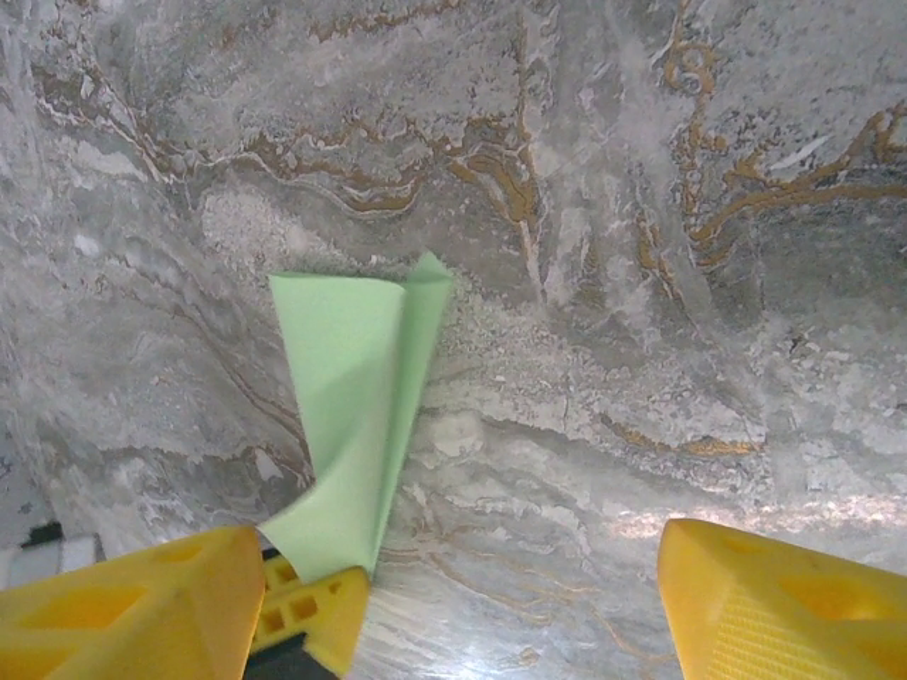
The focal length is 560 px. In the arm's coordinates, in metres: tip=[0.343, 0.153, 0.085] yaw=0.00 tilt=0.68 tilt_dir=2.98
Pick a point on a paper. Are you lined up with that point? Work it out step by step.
Paper: pixel (360, 336)
Where the gripper would land if it went straight down: (627, 402)
Gap right in the picture ≈ -0.095 m
Gap up in the picture ≈ 0.001 m
Picture right, in the arm's axes = (cos(yaw), sin(yaw)) = (cos(0.00), sin(0.00)) = (1.000, 0.000)
Picture up, in the arm's axes = (-sin(yaw), cos(yaw)) = (0.000, 1.000)
Move = gap right × picture right + gap up × picture up = -0.095 × (1.000, 0.000) + 0.001 × (0.000, 1.000) = (-0.095, 0.001) m
Goal = tip + move = (0.343, 0.153) + (-0.095, 0.001) = (0.248, 0.154) m
Distance to move = √((-0.095)² + 0.001²) = 0.095 m
Lined up (within 0.02 m)? 0.095 ≥ 0.02, so no
